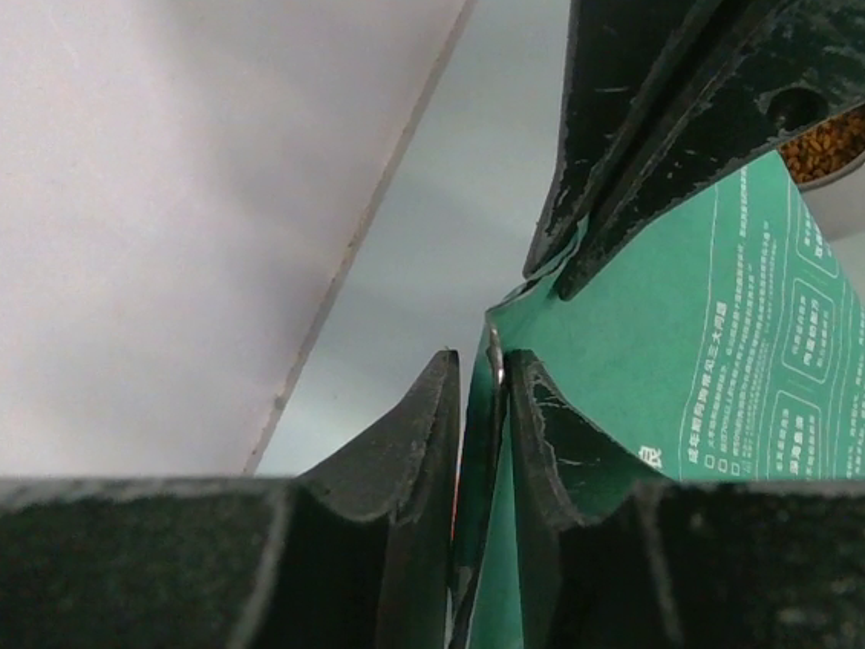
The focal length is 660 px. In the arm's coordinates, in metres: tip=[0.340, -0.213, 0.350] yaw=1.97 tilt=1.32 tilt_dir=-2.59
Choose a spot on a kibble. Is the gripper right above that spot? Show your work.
Kibble: at (829, 146)
Where the gripper would land: (755, 490)
Error right in the image: about 0.084 m
Error up in the image: about 0.215 m
Image right, in the arm's axes = (cos(yaw), sin(yaw)) = (cos(1.97), sin(1.97)) = (-0.389, 0.921)
Image up, in the arm's axes = (-sin(yaw), cos(yaw)) = (-0.921, -0.389)
Move = error right * image right + error up * image up = 0.084 * (-0.389, 0.921) + 0.215 * (-0.921, -0.389) = (-0.231, -0.006) m
New position = tip + move = (0.340, -0.213) + (-0.231, -0.006) = (0.109, -0.219) m
Distance to move = sqrt((-0.231)^2 + (-0.006)^2) = 0.231 m
Lined up (within 0.02 m)? 0.231 >= 0.02, so no
